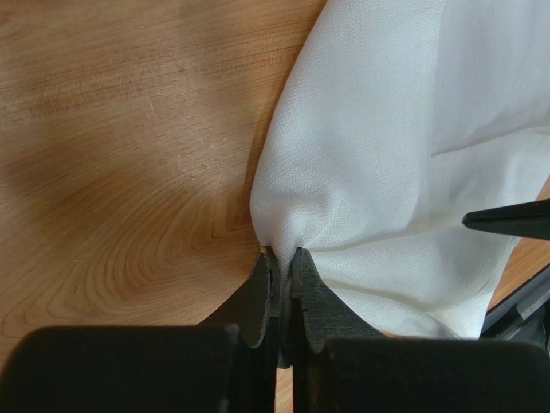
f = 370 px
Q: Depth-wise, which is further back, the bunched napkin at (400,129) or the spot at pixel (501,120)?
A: the spot at pixel (501,120)
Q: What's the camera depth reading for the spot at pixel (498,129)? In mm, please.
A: 224 mm
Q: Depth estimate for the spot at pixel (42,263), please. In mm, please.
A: 123 mm
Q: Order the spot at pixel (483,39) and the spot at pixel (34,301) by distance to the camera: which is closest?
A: the spot at pixel (34,301)
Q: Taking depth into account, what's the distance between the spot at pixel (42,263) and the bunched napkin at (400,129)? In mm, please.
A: 159 mm
